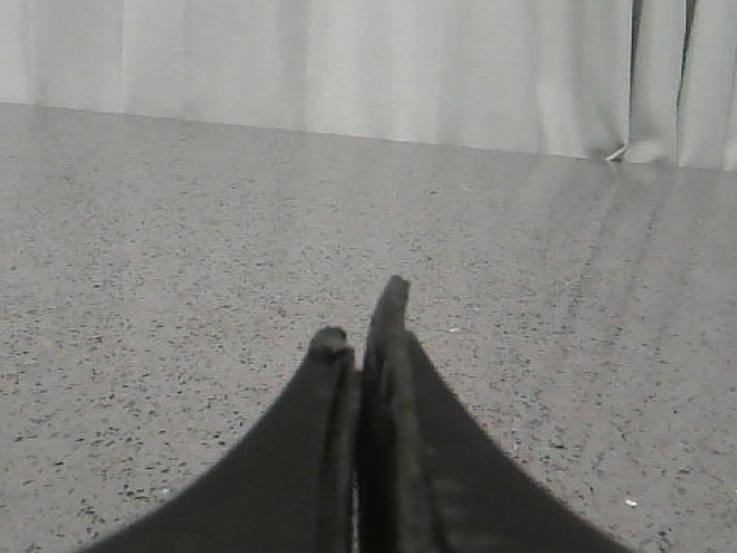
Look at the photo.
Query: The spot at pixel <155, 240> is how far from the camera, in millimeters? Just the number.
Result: 460
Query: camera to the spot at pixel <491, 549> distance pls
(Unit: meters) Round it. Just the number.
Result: 0.06
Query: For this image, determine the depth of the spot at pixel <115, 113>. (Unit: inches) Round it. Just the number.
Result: 30
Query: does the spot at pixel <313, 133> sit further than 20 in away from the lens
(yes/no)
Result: Yes
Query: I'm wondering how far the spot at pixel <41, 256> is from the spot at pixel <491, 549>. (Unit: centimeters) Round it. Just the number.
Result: 41
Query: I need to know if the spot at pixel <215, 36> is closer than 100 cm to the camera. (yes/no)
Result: Yes
